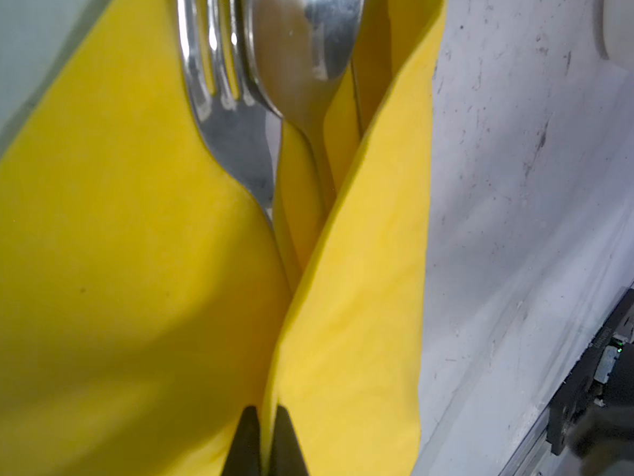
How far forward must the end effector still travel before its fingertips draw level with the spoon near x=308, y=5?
about 0.027 meters
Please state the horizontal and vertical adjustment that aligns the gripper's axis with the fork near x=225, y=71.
left by 0.008 meters, up by 0.080 meters
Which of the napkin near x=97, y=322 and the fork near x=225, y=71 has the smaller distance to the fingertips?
the napkin
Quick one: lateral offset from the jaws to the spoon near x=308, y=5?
right by 0.010 meters
